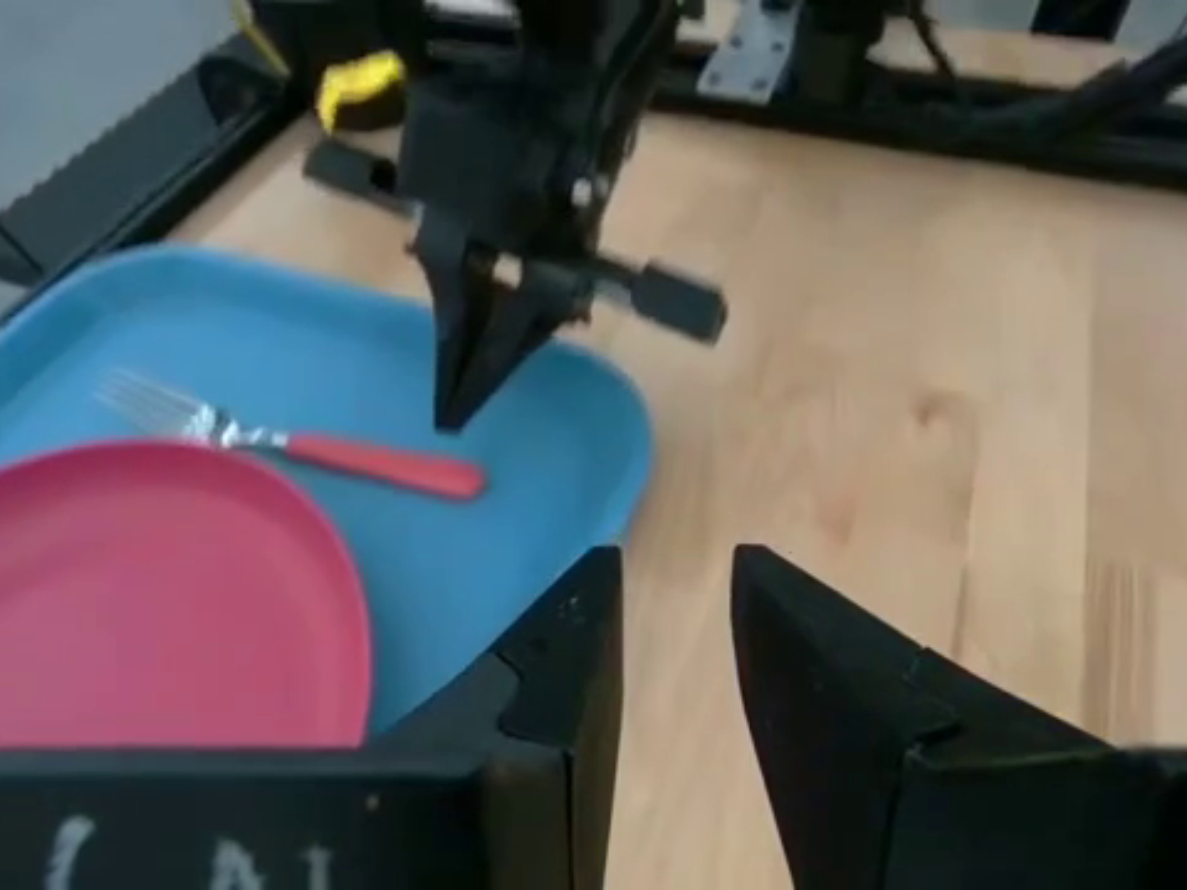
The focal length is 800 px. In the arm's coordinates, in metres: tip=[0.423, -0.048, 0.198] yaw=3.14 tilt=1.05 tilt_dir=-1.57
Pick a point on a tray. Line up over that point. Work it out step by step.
Tray: at (297, 347)
Going straight down, the gripper lands: below the image
Gap right in the image ≈ -0.175 m
Gap up in the image ≈ 0.269 m
Image right, in the arm's axes = (cos(yaw), sin(yaw)) = (cos(3.14), sin(3.14)) = (-1.000, 0.002)
Image up, in the arm's axes = (-sin(yaw), cos(yaw)) = (-0.002, -1.000)
Move = gap right × image right + gap up × image up = -0.175 × (-1.000, 0.002) + 0.269 × (-0.002, -1.000) = (0.174, -0.269) m
Target = tip + move = (0.423, -0.048) + (0.174, -0.269) = (0.597, -0.317) m
Distance to move = √(0.174² + (-0.269)²) = 0.320 m
Lined up already (within 0.02 m)? 0.320 ≥ 0.02, so no
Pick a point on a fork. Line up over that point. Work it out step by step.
Fork: at (154, 406)
Going straight down, the gripper lands: below the image
Gap right in the image ≈ -0.242 m
Gap up in the image ≈ 0.230 m
Image right, in the arm's axes = (cos(yaw), sin(yaw)) = (cos(3.14), sin(3.14)) = (-1.000, 0.002)
Image up, in the arm's axes = (-sin(yaw), cos(yaw)) = (-0.002, -1.000)
Move = gap right × image right + gap up × image up = -0.242 × (-1.000, 0.002) + 0.230 × (-0.002, -1.000) = (0.242, -0.230) m
Target = tip + move = (0.423, -0.048) + (0.242, -0.230) = (0.665, -0.278) m
Distance to move = √(0.242² + (-0.230)²) = 0.334 m
Lined up already (within 0.02 m)? 0.334 ≥ 0.02, so no
